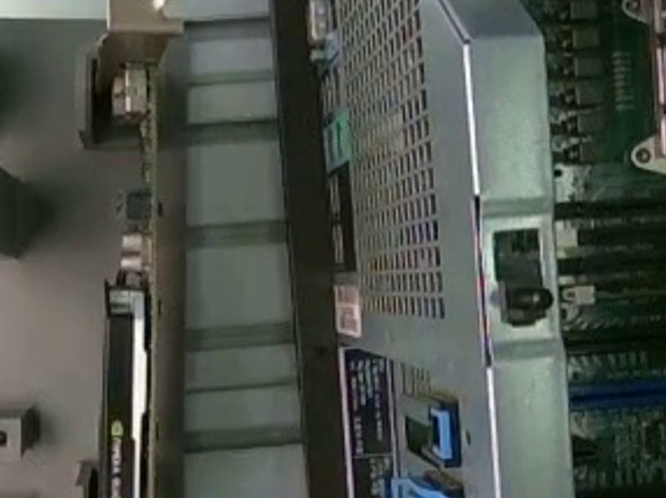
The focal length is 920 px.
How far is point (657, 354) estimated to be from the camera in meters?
0.363

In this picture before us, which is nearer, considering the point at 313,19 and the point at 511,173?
the point at 511,173

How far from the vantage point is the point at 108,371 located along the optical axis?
0.267 meters

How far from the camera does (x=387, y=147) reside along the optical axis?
26.2 centimetres

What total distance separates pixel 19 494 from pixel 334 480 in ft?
0.391

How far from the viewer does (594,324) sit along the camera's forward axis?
0.359m

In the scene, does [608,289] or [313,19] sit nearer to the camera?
[313,19]

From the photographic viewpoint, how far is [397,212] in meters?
0.258

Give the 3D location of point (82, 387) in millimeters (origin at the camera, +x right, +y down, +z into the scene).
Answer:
(-95, 53, 338)

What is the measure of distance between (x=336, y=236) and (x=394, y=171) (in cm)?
8.6

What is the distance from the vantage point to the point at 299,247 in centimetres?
34.3

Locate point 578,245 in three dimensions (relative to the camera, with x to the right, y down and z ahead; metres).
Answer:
(0.088, -0.001, 0.356)

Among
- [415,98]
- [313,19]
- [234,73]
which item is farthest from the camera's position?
[234,73]

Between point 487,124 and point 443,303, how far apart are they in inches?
1.87

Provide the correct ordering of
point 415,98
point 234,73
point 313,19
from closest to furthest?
point 415,98 < point 313,19 < point 234,73

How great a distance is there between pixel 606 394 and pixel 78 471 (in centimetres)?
20.0

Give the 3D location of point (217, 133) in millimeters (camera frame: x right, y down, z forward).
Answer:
(-45, -44, 356)

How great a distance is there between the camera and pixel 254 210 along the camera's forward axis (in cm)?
35.7

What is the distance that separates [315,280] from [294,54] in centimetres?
8.3

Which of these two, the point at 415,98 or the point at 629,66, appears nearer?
the point at 415,98

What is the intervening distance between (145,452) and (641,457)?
7.70 inches

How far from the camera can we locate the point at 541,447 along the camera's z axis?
198 mm

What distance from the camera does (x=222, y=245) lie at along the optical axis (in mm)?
355
